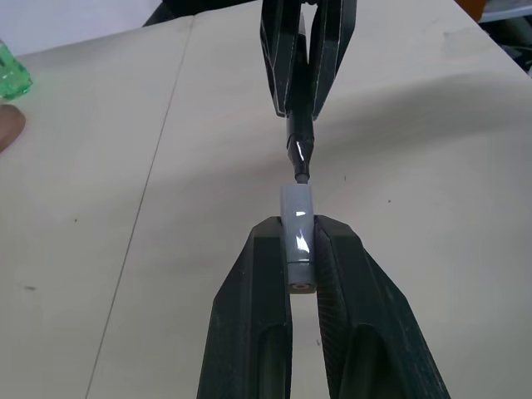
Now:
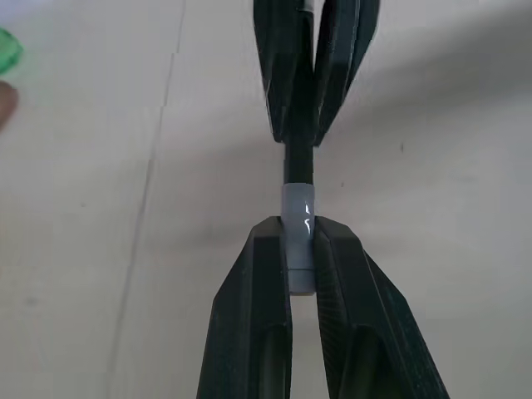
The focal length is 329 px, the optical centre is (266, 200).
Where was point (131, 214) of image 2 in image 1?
[126, 220]
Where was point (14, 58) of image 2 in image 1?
[24, 88]
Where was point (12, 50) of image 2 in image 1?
[24, 81]
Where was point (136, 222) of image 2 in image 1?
[130, 226]
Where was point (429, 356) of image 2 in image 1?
on the gripper
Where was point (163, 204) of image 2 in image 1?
[155, 213]
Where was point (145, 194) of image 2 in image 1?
[140, 205]
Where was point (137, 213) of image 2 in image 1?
[131, 219]
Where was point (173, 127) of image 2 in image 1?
[167, 153]
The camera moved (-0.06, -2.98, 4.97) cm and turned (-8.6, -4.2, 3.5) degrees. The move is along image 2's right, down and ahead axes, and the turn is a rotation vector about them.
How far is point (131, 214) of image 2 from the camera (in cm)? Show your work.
Same point in image 1: (126, 220)
Lens distortion: small
With the camera's turn undone = (126, 220) rotated by (8.6, 4.2, -3.5) degrees = (154, 178)
Shift in y = 178 - 214 = -36 px
Pixels from centre = 178 - 200 = -22 px
Depth = (focal length * move down - pixels from centre * move ahead) / shift = (329 * (-2.98) - (-22) * 4.97) / (-36) = (-980.42 - (-109.34)) / (-36) = -871.08 / (-36) = 24.2 cm
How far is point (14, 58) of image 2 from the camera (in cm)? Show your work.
Same point in image 1: (24, 88)
Lens distortion: too large to triangulate
Depth: about 46.9 cm
